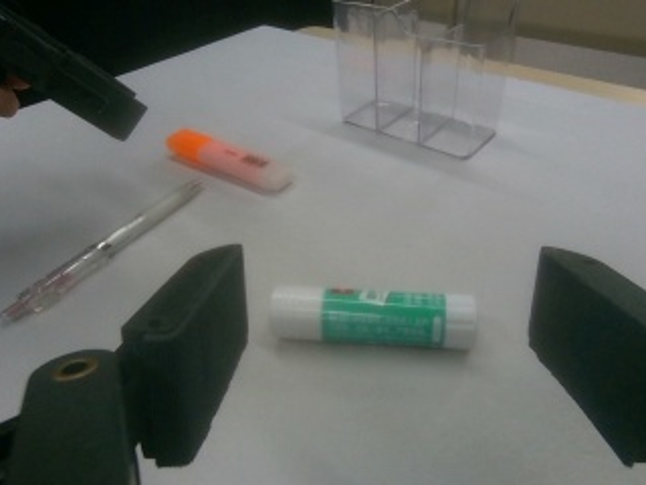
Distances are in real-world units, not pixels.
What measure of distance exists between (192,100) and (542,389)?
0.41 meters

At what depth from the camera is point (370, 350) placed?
0.21 metres

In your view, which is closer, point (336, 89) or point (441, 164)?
point (441, 164)

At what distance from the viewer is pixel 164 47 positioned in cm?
84.8

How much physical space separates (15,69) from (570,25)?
5.630 ft

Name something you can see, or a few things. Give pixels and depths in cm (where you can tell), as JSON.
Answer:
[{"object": "clear compartment box", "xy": [420, 69]}, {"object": "green-and-white glue stick", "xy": [374, 316], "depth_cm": 19.9}]

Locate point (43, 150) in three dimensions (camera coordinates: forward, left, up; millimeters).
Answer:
(402, 247, 82)

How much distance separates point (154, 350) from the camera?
6.4cm

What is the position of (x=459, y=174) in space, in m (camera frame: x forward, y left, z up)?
(0.320, -0.101, 0.050)

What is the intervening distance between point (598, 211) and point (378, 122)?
0.597 ft

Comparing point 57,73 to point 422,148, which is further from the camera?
point 422,148

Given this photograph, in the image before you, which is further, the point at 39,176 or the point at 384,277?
the point at 39,176

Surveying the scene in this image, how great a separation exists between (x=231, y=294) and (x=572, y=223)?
0.26m

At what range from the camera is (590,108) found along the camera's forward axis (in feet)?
1.26

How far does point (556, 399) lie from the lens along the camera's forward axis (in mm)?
184

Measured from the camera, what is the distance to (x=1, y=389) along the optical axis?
8.51 inches

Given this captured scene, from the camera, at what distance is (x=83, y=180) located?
0.36 meters

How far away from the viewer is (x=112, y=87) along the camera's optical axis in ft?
0.74
